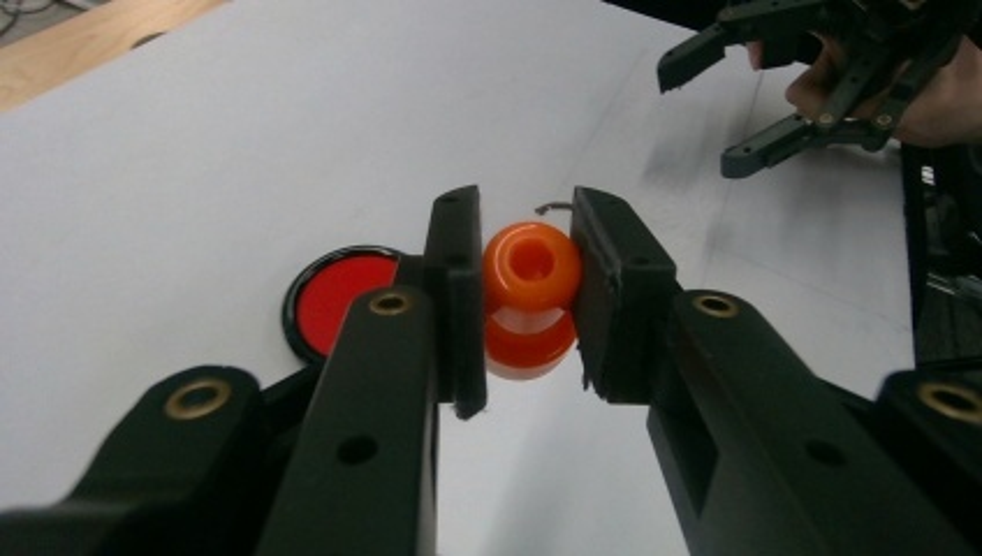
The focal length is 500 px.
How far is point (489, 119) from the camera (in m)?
0.33
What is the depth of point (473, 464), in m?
0.20
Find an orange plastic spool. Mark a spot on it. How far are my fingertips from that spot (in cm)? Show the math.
Where the fingertips would meet: at (513, 256), depth: about 10.8 cm
Orange plastic spool: at (533, 272), depth: about 10.6 cm
Forward = object depth - fingertip depth = 10.6 - 10.8 = -0.2 cm
Right of the fingertips: about 0.4 cm
Down from the fingertips: about 0.3 cm
Distance = sqrt(forward^2 + right^2 + down^2) = sqrt((-0.2)^2 + 0.4^2 + 0.3^2) = 0.5 cm
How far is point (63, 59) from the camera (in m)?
0.35
